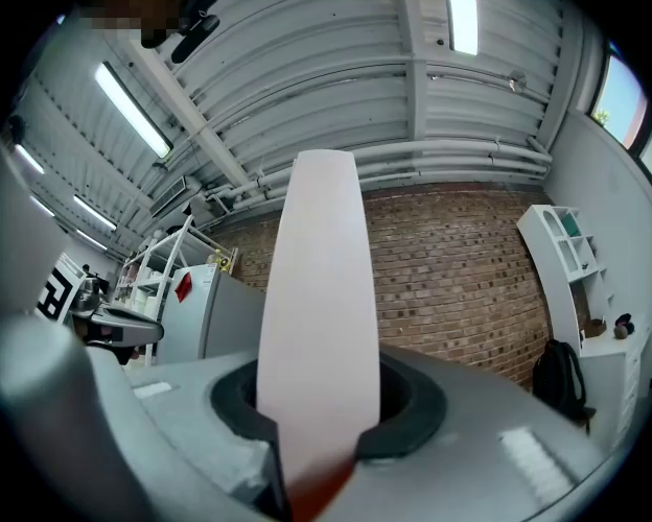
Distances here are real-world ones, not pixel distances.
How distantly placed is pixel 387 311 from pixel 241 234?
1.833 meters

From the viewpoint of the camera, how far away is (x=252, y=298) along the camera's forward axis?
104.6cm

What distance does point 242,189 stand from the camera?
1.503 m

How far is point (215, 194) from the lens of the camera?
162.7 cm

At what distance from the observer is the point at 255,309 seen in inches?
41.83

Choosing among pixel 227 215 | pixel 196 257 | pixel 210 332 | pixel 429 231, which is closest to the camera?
pixel 210 332

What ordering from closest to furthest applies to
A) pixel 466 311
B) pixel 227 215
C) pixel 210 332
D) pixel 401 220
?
pixel 210 332 < pixel 466 311 < pixel 401 220 < pixel 227 215

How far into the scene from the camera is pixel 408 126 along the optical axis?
1.204 m

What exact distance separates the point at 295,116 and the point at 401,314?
6.539 feet

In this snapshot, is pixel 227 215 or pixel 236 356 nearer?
pixel 236 356

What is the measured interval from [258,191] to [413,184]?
5.554 feet

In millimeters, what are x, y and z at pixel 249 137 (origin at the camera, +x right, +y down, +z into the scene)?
(-846, -1364, 1375)

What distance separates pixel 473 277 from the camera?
912 mm

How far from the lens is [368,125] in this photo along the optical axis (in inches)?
50.91

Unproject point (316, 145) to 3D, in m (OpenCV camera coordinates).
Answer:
(-0.110, -1.270, 1.509)

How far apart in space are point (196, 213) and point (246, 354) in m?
2.638

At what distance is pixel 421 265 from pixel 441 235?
1.151 feet

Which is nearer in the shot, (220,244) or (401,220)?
(401,220)

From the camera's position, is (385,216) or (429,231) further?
(385,216)

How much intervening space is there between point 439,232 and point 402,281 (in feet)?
1.841

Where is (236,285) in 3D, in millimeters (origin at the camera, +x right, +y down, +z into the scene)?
(-561, 154, 911)

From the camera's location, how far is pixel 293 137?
1420 millimetres

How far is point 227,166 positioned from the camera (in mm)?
1439
